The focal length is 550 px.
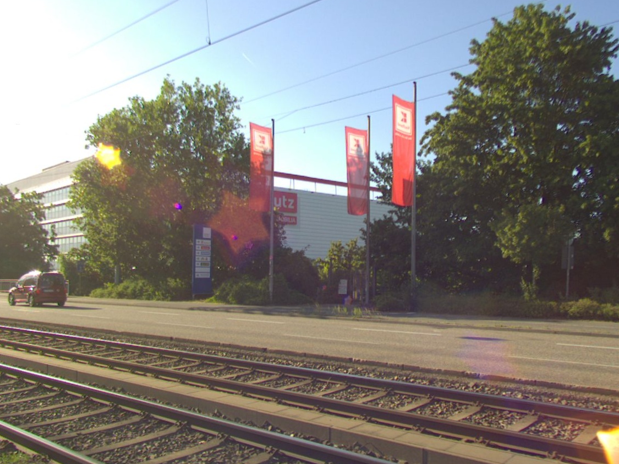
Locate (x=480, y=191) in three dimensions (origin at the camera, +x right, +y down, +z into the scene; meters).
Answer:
(7.98, -1.85, 26.18)

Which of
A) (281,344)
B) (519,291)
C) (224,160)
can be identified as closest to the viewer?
(281,344)

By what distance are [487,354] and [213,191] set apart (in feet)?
82.2

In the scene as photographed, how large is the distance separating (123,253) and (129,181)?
9927 mm

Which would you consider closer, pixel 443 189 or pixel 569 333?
pixel 569 333

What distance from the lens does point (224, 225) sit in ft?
134

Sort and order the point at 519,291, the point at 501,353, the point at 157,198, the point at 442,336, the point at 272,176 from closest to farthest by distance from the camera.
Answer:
the point at 501,353
the point at 442,336
the point at 519,291
the point at 272,176
the point at 157,198

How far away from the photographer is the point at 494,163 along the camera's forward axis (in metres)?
30.6

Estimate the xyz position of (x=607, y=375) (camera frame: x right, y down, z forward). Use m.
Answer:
(4.78, 2.25, 8.87)

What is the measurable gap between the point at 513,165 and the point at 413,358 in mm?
16507

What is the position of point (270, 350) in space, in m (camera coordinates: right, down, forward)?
(-0.84, 2.49, 11.72)

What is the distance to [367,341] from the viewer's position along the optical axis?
14288mm

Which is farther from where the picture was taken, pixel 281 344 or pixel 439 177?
pixel 439 177

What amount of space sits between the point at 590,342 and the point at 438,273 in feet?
49.5

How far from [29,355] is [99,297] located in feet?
100.0

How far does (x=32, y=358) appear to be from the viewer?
36.7ft

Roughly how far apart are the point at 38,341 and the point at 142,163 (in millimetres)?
20326

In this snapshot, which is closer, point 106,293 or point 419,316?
point 419,316

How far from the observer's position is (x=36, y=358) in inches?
443

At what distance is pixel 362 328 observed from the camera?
19.0 metres

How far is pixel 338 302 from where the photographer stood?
32.4 meters

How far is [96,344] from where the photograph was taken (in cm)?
1259

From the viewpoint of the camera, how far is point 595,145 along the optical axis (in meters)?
23.2
